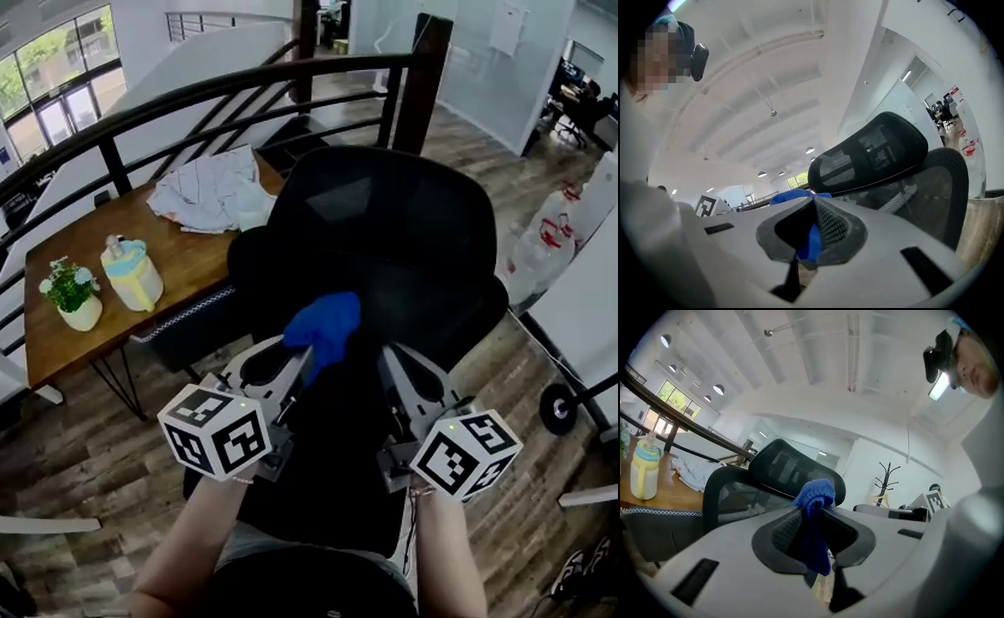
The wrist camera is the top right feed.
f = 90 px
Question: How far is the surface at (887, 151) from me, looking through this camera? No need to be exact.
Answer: 18cm

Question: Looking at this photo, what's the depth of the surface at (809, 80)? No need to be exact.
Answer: 239cm

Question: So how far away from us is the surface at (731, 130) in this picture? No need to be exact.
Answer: 263cm

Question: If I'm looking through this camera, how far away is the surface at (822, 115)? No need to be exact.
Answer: 405cm

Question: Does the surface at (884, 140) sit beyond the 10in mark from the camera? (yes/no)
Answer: No

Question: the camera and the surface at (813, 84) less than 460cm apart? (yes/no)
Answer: Yes

